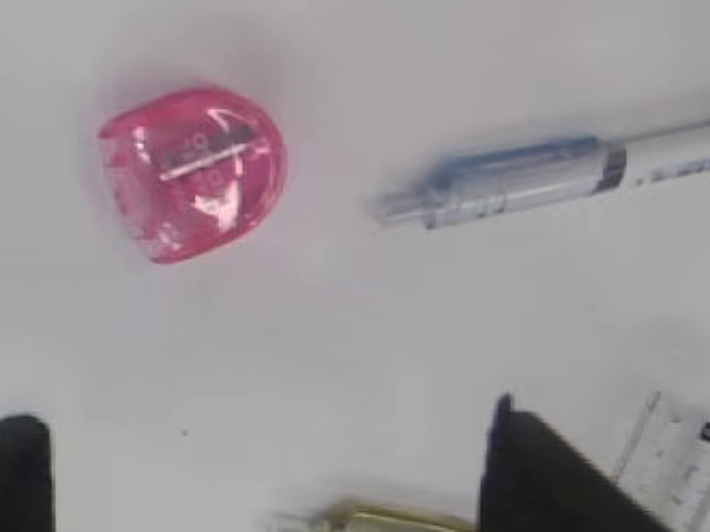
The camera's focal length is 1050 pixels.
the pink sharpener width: 4.0 centimetres
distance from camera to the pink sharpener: 23.6 centimetres
